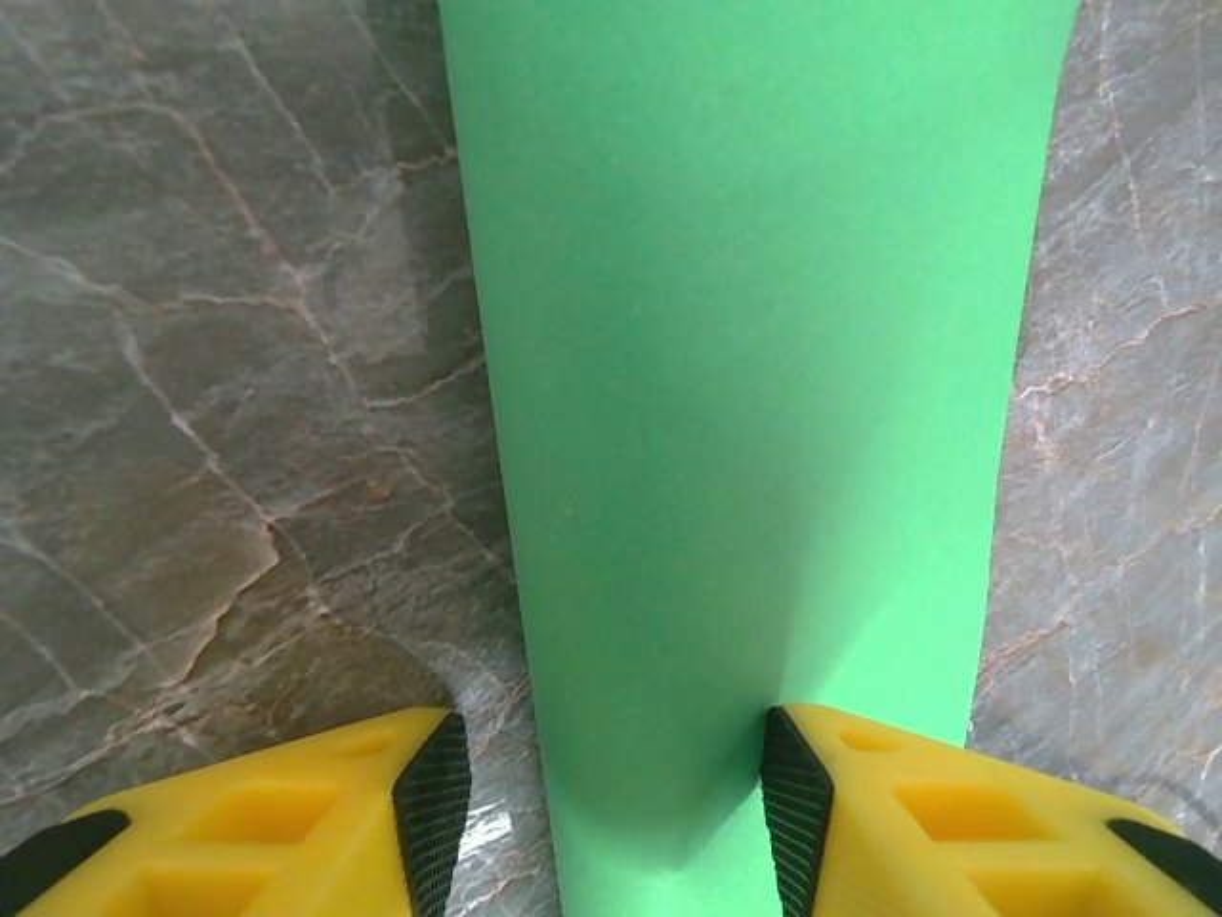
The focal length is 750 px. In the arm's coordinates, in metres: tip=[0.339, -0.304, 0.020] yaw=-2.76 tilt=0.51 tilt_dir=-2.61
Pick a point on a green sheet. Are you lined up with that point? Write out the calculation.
Green sheet: at (753, 214)
Spot straight below the gripper: (611, 738)
Offset right in the image ~ 0.017 m
Offset up in the image ~ 0.061 m
Image right, in the arm's axes = (cos(yaw), sin(yaw)) = (cos(-2.76), sin(-2.76)) = (-0.928, -0.372)
Image up, in the arm's axes = (-sin(yaw), cos(yaw)) = (0.372, -0.928)
Move = offset right * image right + offset up * image up = 0.017 * (-0.928, -0.372) + 0.061 * (0.372, -0.928) = (0.007, -0.063) m
Target = tip + move = (0.339, -0.304) + (0.007, -0.063) = (0.346, -0.367) m
Distance to move = sqrt(0.007**2 + (-0.063)**2) = 0.063 m
Lined up (within 0.02 m)? 0.063 >= 0.02, so no
